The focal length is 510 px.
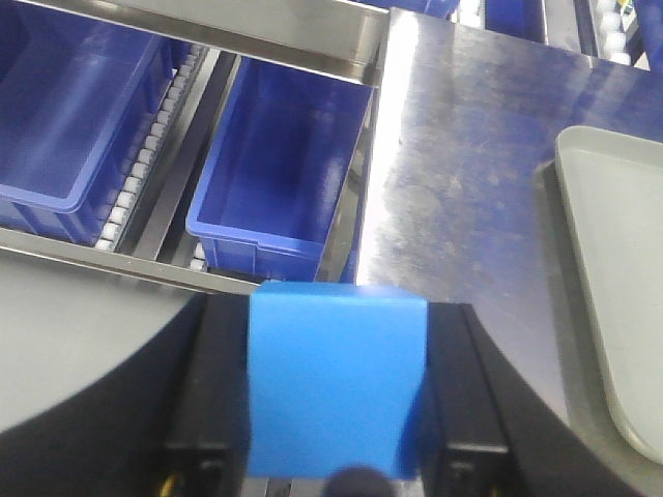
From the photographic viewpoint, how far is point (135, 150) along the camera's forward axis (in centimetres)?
100.0

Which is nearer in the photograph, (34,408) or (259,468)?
(259,468)

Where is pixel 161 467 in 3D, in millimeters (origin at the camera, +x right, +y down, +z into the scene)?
(-23, 34, 71)

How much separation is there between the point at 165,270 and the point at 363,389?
850mm

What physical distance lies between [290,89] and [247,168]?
223mm

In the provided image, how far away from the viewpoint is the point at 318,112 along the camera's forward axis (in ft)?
3.811

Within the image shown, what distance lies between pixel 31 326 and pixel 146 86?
52.5cm

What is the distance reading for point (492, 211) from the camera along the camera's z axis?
34.1 cm

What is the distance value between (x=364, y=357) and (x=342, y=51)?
1.617 ft

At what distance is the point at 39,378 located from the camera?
3.153 feet

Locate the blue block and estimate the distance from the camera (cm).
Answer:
(332, 384), 9.8 cm

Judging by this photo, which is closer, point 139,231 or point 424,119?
point 424,119

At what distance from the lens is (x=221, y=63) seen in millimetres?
1224

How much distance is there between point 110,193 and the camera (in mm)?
909

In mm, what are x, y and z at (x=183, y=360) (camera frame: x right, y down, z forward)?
(-24, 24, 89)

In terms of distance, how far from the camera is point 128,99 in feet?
2.928

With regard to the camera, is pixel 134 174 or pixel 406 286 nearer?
pixel 406 286

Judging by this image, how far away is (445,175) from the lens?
0.355 metres
